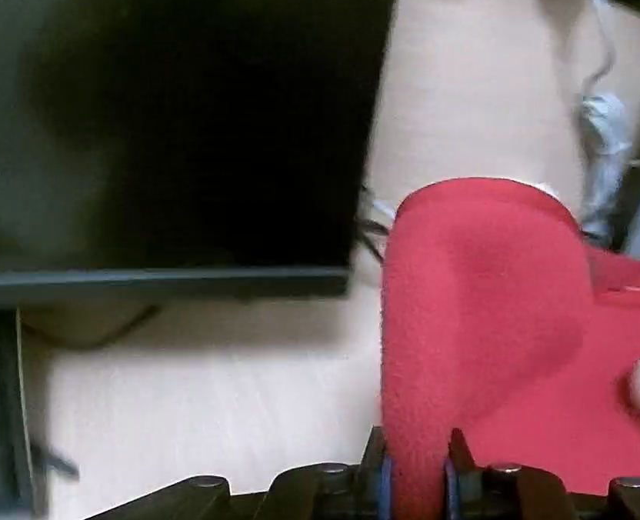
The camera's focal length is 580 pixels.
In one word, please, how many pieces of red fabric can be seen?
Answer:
One
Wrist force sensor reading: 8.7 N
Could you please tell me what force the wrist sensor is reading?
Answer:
The wrist force sensor is reading 8.7 N.
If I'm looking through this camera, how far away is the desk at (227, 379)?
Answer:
371 mm
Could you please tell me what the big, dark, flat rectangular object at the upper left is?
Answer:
A monitor
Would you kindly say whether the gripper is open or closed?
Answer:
Closed on the fabric
